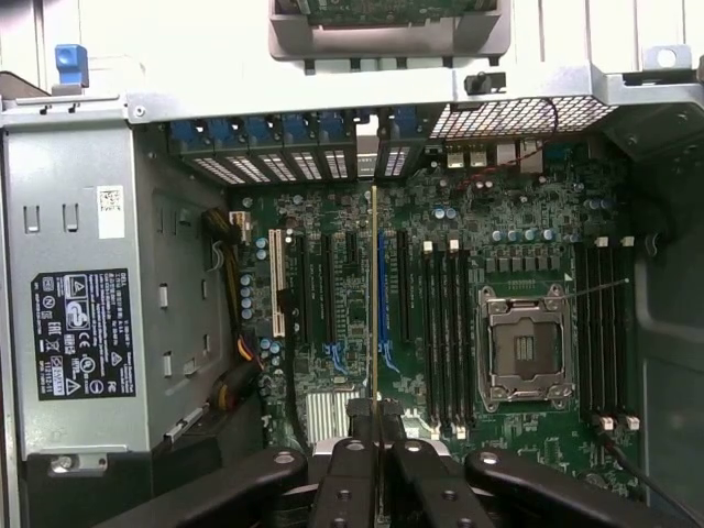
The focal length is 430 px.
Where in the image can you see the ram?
[374, 298]

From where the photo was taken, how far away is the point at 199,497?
0.08m

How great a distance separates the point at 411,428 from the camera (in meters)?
0.36

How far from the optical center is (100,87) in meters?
0.23

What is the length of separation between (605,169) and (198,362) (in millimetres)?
349

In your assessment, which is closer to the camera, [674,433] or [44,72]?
[674,433]

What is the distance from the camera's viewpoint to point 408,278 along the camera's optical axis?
35.4cm

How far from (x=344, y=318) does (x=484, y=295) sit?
116 millimetres

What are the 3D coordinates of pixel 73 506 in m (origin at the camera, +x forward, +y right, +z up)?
(0.216, -0.140, -0.120)

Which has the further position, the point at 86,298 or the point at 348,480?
the point at 86,298

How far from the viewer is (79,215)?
21.5cm

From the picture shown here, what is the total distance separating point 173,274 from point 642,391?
0.36 m

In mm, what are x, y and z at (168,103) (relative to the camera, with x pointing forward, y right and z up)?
(208, -88, 80)

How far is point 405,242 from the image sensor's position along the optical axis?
13.73 inches

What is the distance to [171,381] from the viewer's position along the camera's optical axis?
246 mm

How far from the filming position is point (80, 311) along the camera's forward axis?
0.709 ft

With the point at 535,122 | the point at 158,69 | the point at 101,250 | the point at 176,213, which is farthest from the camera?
the point at 158,69

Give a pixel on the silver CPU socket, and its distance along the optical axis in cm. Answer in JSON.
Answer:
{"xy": [527, 347], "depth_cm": 35.3}

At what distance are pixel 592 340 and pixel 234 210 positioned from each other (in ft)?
1.03
